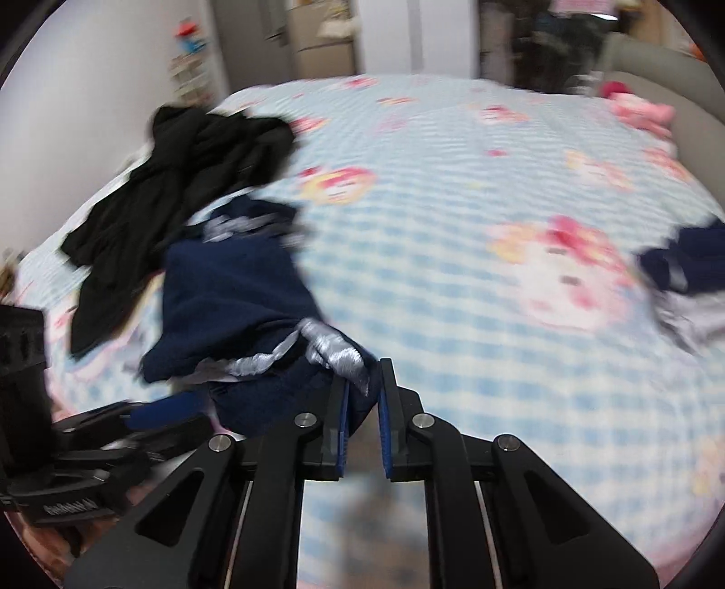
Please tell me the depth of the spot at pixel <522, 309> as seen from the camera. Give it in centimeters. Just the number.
21.1
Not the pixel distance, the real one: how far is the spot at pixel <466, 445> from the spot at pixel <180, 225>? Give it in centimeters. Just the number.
37.8
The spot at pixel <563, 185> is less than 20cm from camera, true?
No.
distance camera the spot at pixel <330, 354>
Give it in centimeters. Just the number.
10.9
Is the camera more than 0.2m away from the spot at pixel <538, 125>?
Yes.
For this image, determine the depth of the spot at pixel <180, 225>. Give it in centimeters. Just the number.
30.2
